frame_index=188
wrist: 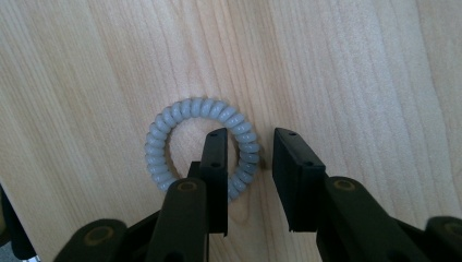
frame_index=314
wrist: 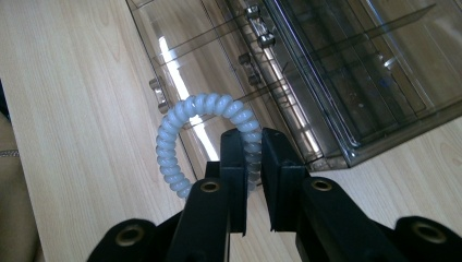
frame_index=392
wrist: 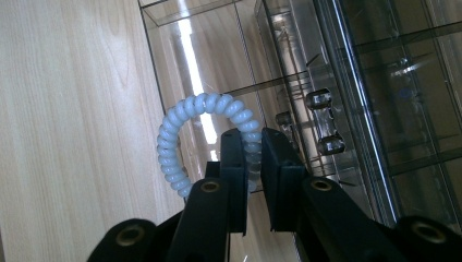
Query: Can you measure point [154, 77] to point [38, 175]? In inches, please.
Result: approx. 5.1 inches
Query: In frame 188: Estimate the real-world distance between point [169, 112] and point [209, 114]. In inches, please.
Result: approx. 0.7 inches
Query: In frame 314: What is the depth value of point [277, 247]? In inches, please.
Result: approx. 9.0 inches
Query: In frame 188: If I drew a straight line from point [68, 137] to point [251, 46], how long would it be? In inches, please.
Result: approx. 3.9 inches
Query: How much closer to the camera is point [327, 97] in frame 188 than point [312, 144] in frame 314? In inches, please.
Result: 3.0 inches
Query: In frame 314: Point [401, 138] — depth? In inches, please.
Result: approx. 5.8 inches
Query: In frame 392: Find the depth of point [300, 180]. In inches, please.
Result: approx. 3.0 inches
